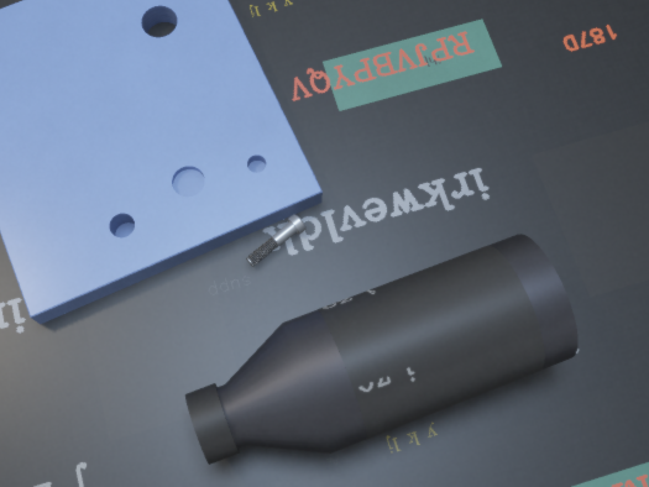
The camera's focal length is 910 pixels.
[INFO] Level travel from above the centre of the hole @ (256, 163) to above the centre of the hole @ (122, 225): 2.7 inches
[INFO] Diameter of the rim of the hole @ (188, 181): 0.6 inches
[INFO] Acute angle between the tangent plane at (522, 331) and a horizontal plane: 28 deg
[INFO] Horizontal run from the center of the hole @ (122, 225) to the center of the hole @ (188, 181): 1.4 inches
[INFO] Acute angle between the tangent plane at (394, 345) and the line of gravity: 88 deg
